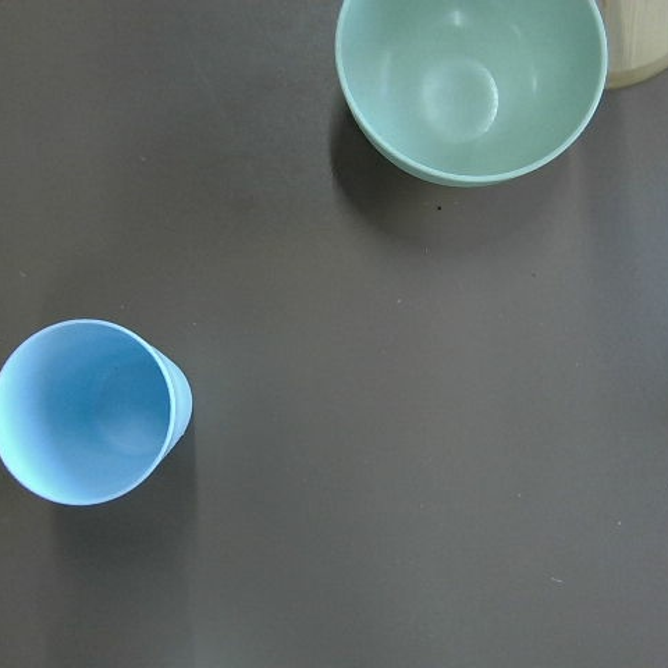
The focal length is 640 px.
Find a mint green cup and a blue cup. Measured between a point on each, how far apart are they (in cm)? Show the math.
Mint green cup: pixel (469, 93), depth ≈ 36.2 cm
Blue cup: pixel (92, 407), depth ≈ 34.8 cm
Gap across the image ≈ 27.1 cm
Depth gap = 36.2 - 34.8 = 1.4 cm
Total distance = sqrt(gap across the image^2 + depth gap^2) = sqrt(27.1^2 + 1.4^2) = 27.1 cm
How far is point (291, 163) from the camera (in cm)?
36.5
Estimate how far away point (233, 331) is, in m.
0.36
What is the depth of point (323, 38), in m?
0.37
